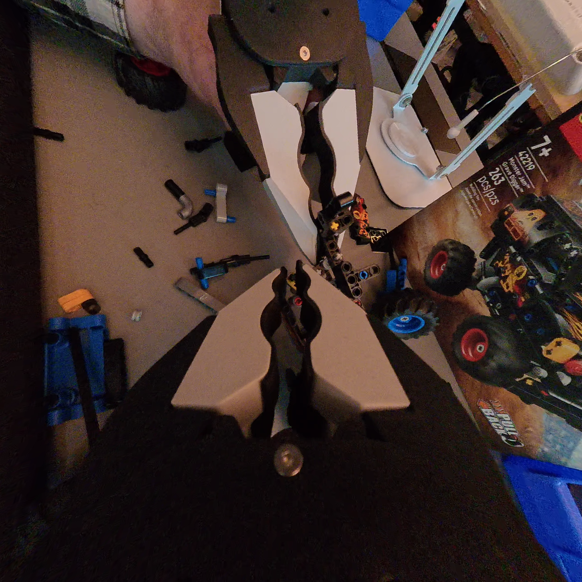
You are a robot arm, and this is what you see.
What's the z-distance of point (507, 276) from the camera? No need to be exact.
That's 0.21 metres.
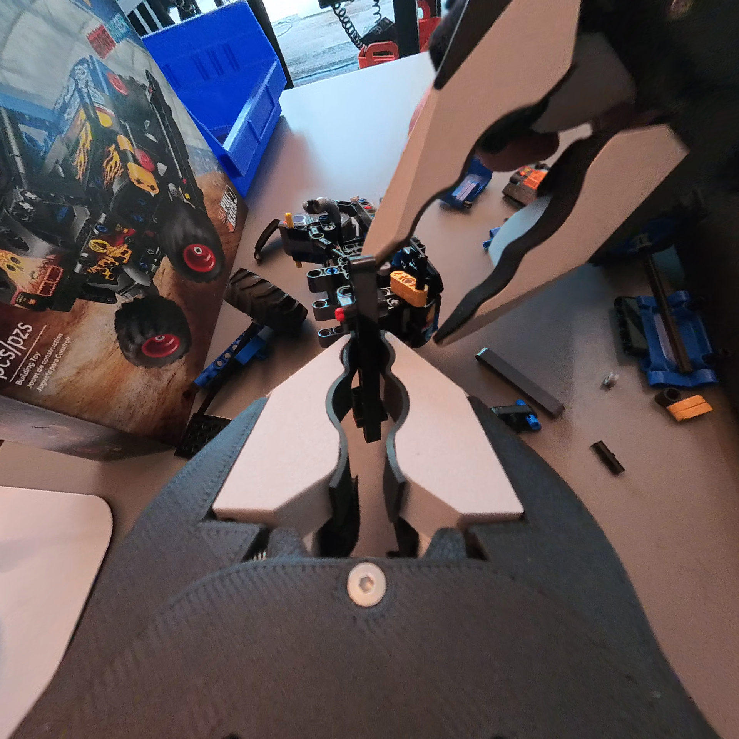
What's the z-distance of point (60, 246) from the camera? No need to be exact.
That's 0.16 metres.
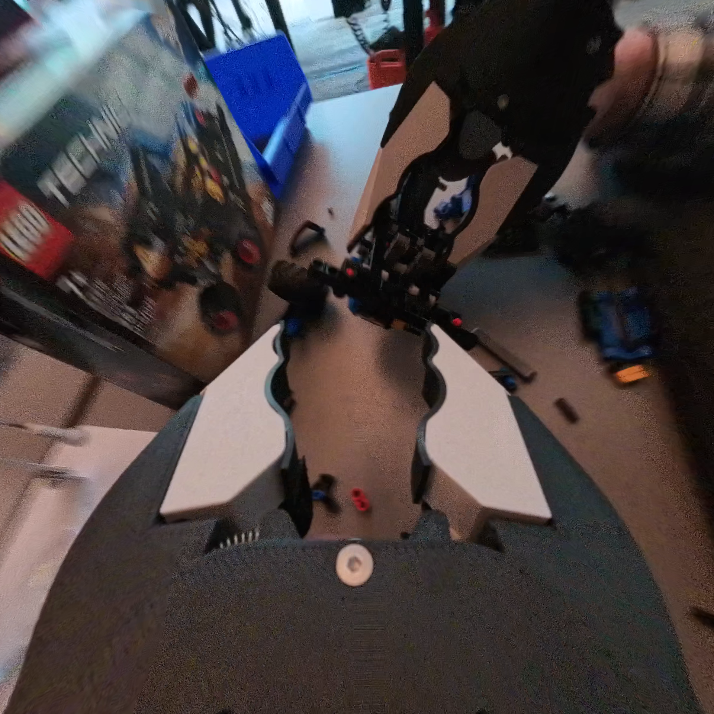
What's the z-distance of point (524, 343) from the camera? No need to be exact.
That's 0.23 metres.
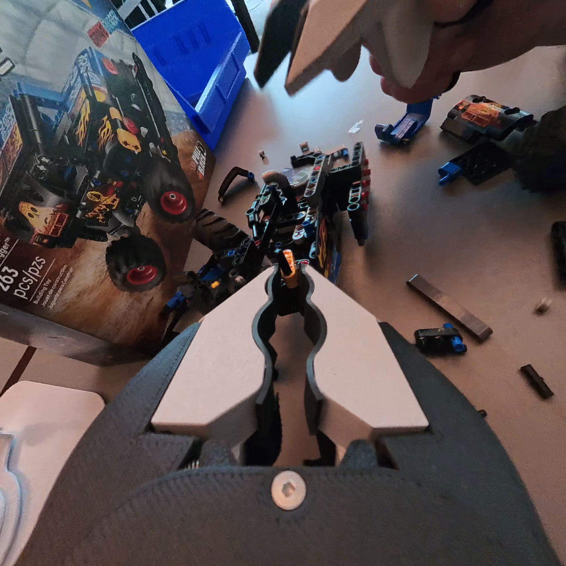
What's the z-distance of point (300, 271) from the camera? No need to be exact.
That's 0.13 metres.
